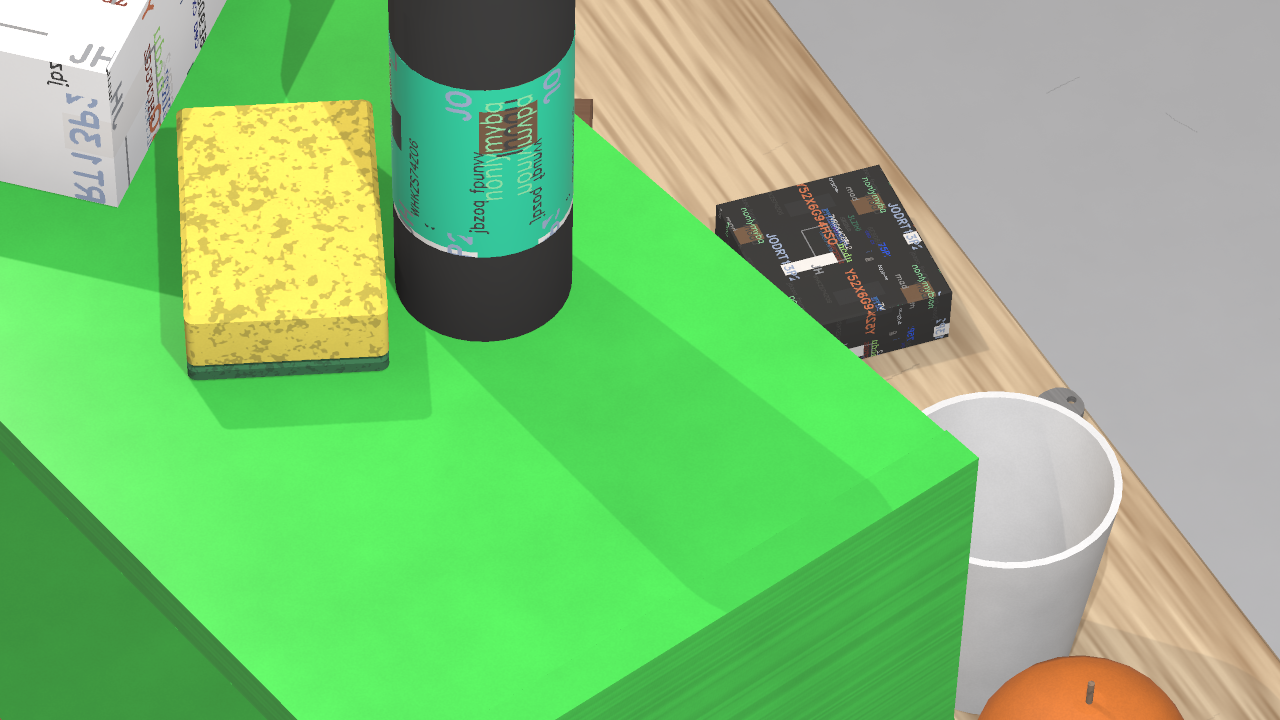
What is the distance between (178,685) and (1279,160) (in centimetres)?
148.0

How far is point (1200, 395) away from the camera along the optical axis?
309.8 centimetres

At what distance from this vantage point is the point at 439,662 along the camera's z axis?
1.604 metres

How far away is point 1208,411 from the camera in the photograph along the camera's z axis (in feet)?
10.133

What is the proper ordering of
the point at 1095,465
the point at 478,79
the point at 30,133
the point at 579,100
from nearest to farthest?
the point at 478,79 → the point at 30,133 → the point at 1095,465 → the point at 579,100

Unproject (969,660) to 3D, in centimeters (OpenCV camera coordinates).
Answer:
(12.2, 11.2, 189.2)

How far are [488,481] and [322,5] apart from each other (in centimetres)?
23.7

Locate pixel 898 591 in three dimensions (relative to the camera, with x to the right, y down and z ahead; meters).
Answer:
(0.086, 0.077, 1.685)

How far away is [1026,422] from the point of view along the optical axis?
190.4 cm

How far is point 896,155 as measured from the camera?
3.238 m

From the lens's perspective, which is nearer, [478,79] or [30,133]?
[478,79]

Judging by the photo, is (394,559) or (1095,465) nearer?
(394,559)

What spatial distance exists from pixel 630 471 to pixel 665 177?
0.471 metres

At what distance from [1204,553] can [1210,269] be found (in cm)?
23.8

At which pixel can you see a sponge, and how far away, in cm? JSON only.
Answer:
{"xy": [281, 240], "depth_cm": 169.1}

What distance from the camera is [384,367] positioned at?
1690mm

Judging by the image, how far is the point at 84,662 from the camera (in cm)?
190.9

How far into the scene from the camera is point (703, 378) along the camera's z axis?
1691 millimetres
